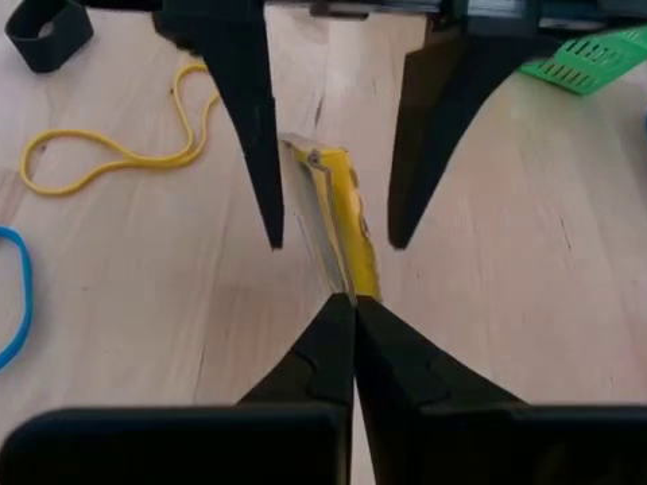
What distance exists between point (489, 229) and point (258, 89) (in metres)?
0.185

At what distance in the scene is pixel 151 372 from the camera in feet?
0.592

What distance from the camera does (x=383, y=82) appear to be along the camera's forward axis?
30.4 cm

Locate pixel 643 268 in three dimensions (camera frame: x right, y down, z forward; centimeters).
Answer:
(20.4, 1.7, 28.1)

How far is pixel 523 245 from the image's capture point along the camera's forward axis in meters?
0.265

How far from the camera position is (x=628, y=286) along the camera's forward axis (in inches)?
10.67

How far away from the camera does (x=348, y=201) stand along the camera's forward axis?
0.136m

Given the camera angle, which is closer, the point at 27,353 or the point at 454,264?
the point at 27,353

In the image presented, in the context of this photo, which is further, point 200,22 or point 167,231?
point 167,231

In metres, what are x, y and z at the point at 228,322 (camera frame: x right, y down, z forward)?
(-0.043, 0.036, 0.198)

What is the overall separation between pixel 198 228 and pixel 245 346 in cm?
6.4

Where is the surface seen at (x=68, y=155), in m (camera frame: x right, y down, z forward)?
(-0.129, -0.044, 0.217)

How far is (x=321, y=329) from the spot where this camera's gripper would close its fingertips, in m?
0.027

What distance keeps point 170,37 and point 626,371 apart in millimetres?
271

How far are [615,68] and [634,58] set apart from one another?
0.013 metres

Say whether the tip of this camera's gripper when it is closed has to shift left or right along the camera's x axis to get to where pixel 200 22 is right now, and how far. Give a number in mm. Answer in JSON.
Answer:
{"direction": "left", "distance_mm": 40}

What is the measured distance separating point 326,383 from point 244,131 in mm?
93

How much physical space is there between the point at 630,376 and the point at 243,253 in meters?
0.218

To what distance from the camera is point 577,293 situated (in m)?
0.258

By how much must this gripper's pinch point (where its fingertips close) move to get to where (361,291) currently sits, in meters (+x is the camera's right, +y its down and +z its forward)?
(0.003, -0.003, 0.020)

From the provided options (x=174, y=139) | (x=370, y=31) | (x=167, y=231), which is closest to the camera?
(x=167, y=231)

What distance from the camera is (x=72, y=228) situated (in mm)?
200

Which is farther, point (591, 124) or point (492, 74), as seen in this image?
point (591, 124)

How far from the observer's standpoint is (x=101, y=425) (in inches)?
1.34

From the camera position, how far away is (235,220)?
224 mm

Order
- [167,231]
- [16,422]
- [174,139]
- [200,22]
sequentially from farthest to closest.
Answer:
[174,139]
[167,231]
[16,422]
[200,22]

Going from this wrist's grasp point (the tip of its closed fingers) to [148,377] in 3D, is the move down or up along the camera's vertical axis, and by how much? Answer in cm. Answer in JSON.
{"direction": "down", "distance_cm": 3.8}
